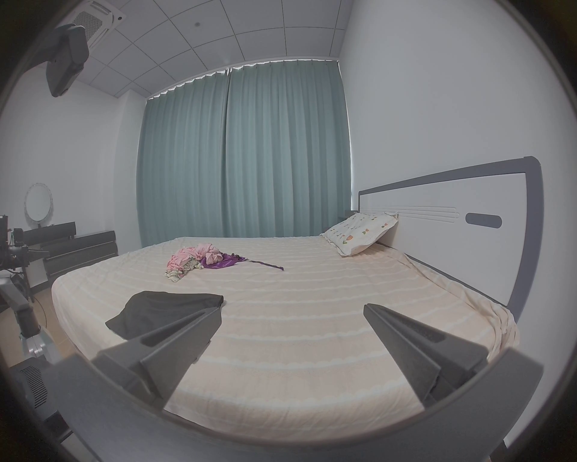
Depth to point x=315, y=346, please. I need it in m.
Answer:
0.293 metres
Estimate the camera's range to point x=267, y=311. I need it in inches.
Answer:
16.8 inches
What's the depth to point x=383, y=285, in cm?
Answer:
52.4 centimetres
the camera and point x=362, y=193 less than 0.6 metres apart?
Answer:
no
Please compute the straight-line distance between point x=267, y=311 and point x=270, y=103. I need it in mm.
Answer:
2261 millimetres
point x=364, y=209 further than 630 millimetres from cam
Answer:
yes
